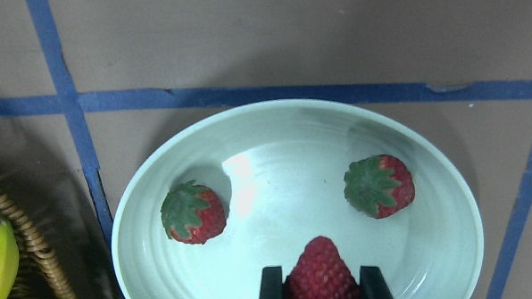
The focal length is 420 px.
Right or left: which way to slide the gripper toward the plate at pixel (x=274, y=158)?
left
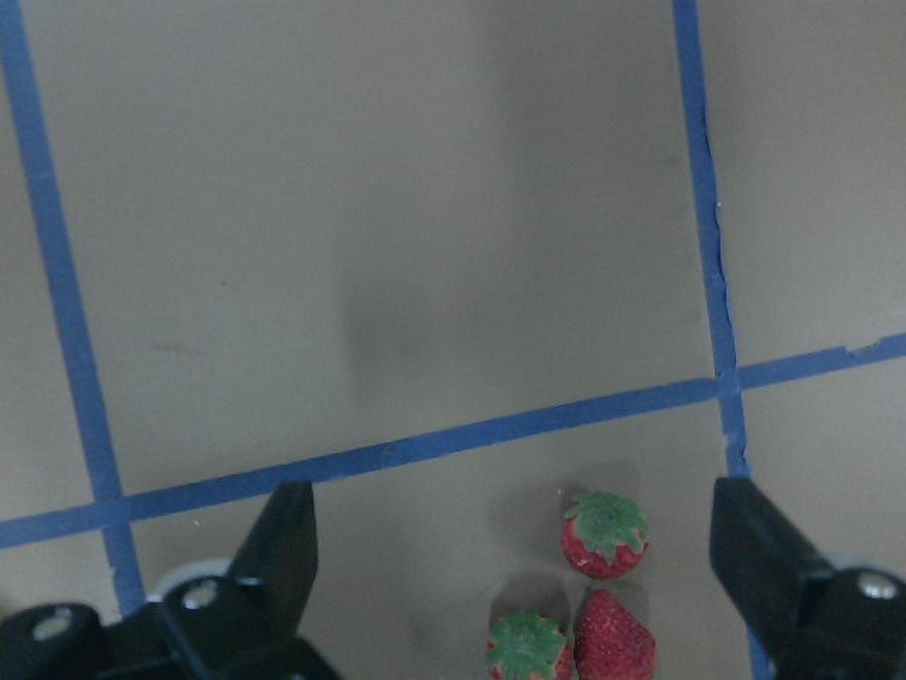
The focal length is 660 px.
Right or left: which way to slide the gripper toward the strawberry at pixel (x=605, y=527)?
right
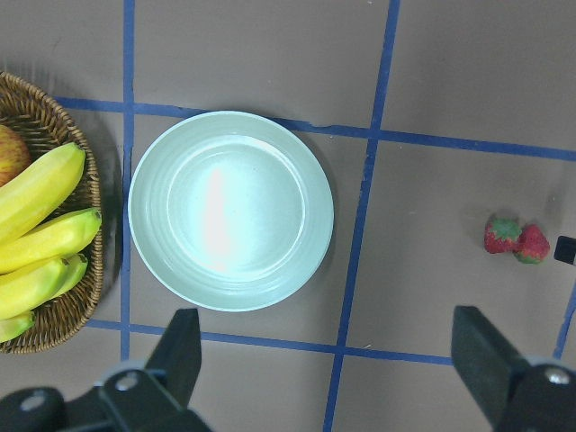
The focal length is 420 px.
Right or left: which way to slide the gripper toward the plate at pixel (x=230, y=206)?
left
